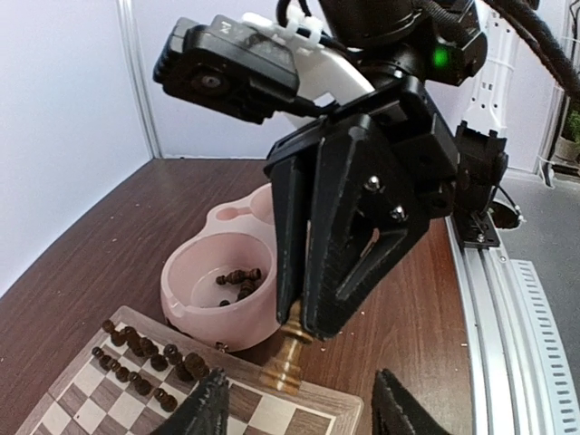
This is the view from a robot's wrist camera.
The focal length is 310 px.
1. According to the camera on the gripper, do we move up or down to point at the board located at (85, 402)?
Camera frame says down.
2. How far should I advance the hand so its fingertips are level with the board located at (85, 402)?
Still 5.8 cm.
3. Distance from the end of the fingers to the pink bowl located at (236, 239), please.
Estimated at 29.9 cm.
4. right of the claw: the board located at (85, 402)? (yes/no)
no
